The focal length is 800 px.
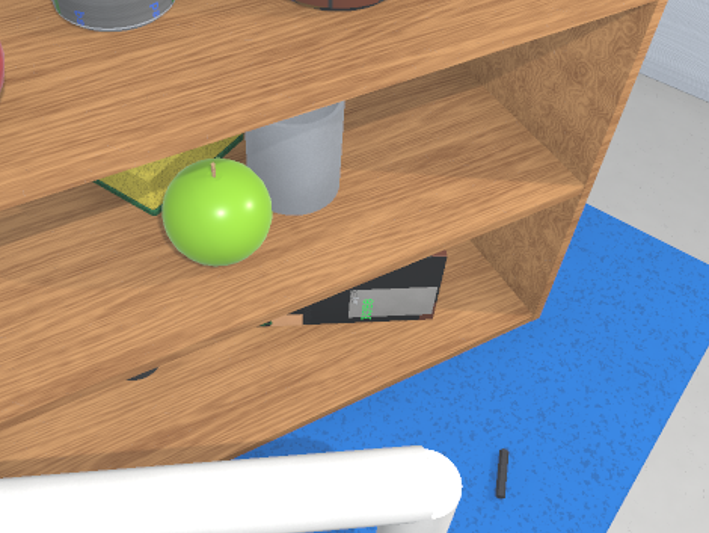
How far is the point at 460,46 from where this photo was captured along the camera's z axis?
42.2 cm

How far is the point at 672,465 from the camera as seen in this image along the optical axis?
1.52 metres

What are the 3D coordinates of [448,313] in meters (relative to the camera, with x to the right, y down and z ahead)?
(0.083, 0.041, 0.715)

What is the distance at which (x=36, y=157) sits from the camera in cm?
35.1

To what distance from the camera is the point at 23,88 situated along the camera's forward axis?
38.0 cm

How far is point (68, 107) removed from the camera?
0.37 m

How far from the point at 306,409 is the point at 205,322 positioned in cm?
17.7

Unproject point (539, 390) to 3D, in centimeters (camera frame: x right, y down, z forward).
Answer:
(15.4, 10.3, 68.1)

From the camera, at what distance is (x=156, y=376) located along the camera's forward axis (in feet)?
2.15

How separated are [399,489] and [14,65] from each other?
0.28 meters

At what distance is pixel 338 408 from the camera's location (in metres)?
0.65

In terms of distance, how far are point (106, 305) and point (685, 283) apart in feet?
1.76

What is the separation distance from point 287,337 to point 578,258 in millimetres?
293

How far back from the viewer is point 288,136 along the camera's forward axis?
0.50 meters

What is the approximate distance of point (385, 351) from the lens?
2.249 ft

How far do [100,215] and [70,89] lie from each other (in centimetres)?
17.7

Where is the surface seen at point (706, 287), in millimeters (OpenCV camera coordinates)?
(328, 20, 763)
